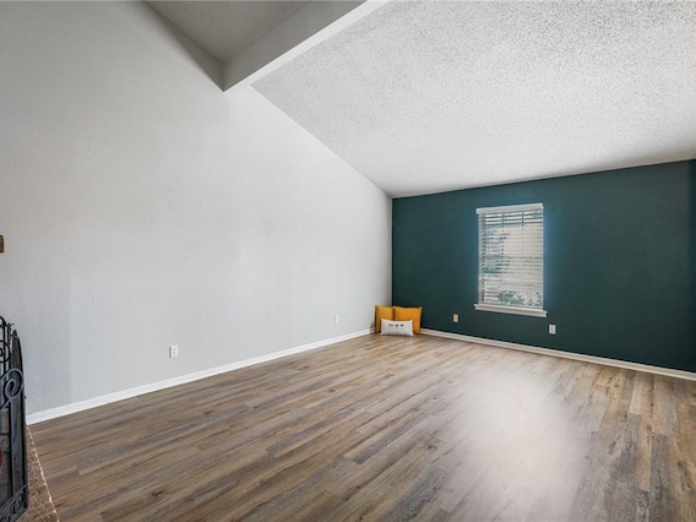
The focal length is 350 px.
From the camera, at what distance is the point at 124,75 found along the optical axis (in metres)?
3.19

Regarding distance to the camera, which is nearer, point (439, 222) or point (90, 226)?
point (90, 226)

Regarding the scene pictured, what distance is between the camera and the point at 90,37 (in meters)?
2.99

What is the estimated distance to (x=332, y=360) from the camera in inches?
173

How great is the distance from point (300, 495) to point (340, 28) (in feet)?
11.0

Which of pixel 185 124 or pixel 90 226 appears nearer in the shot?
pixel 90 226

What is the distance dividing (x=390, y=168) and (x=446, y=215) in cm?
127

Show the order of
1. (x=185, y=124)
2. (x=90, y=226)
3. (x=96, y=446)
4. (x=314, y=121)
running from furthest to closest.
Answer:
1. (x=314, y=121)
2. (x=185, y=124)
3. (x=90, y=226)
4. (x=96, y=446)

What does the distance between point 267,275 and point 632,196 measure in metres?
4.52

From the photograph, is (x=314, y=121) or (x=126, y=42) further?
(x=314, y=121)

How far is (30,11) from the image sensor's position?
8.83 feet

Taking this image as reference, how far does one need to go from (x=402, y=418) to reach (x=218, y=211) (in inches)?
111

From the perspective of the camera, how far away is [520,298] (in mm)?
5132

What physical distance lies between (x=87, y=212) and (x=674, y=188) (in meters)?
6.02

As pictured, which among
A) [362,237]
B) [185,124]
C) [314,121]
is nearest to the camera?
[185,124]

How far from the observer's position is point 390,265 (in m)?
6.59

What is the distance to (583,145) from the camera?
397 centimetres

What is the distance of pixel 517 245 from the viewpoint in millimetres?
5147

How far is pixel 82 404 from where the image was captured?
9.55 ft

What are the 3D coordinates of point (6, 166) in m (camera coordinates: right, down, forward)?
(-2.56, -0.71, 2.59)

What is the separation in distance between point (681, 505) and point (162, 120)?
4733 millimetres

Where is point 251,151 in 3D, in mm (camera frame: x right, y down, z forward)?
(-1161, -1318, 4206)

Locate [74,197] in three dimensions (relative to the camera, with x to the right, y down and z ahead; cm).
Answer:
(-230, -53, 291)
